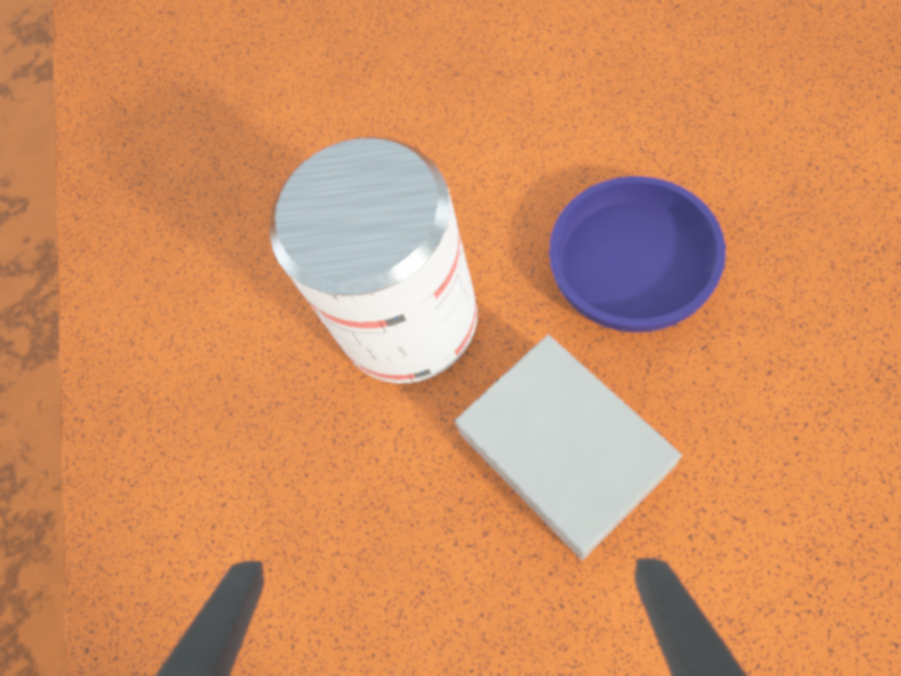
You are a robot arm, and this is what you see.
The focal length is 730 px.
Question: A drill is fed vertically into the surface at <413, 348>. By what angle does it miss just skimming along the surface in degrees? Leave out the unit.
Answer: 0

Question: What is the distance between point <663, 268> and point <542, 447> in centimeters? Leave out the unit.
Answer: 12.0

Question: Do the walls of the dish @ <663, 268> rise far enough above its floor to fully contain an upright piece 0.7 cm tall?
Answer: yes

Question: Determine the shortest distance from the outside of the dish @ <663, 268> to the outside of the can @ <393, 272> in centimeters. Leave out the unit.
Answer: 4.2

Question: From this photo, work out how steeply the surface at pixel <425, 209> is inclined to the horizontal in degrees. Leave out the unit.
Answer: 0

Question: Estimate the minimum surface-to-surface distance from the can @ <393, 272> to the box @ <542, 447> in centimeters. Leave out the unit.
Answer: 2.9

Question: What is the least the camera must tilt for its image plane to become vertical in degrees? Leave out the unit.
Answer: 66

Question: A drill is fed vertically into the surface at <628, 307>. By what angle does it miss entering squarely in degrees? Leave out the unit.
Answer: 0

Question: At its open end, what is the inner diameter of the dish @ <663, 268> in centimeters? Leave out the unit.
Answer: 7.8

